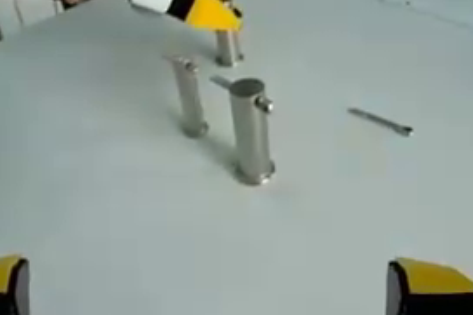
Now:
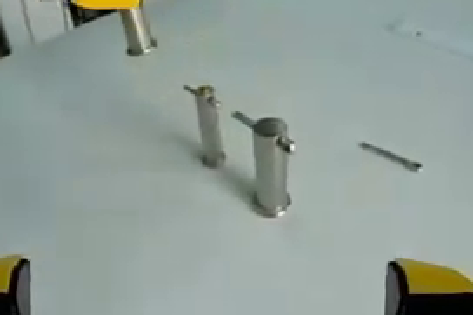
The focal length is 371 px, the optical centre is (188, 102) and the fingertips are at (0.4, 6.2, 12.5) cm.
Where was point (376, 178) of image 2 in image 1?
[365, 144]
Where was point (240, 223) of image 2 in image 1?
[225, 193]
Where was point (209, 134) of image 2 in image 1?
[190, 104]
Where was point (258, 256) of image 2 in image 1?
[244, 228]
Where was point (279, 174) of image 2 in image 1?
[260, 139]
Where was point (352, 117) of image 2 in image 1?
[339, 83]
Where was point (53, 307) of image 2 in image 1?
[48, 297]
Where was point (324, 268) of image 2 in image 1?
[311, 239]
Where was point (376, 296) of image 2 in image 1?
[375, 290]
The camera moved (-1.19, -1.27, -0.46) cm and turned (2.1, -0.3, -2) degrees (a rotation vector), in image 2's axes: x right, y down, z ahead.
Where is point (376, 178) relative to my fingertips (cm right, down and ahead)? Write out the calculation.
In image 1: (365, 144)
Lens distortion: too large to triangulate
Depth by eye ≈ 23.5 cm
Right of the camera ≈ 13.4 cm
Down from the camera ≈ 5.4 cm
From the fingertips = (right, down, depth) - fingertips = (13.4, 5.4, 23.5) - (0.4, 6.2, 12.5) = (13.0, -0.8, 11.0) cm
Would closing now pinch that exact spot? no
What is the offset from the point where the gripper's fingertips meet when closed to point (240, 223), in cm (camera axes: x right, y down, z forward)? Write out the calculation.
In image 1: (225, 193)
Lens distortion: too large to triangulate
Depth by eye ≈ 22.6 cm
Right of the camera ≈ 3.3 cm
Down from the camera ≈ 7.7 cm
From the fingertips = (right, down, depth) - fingertips = (3.3, 7.7, 22.6) - (0.4, 6.2, 12.5) = (2.9, 1.5, 10.1) cm
Would closing now pinch that exact spot? no
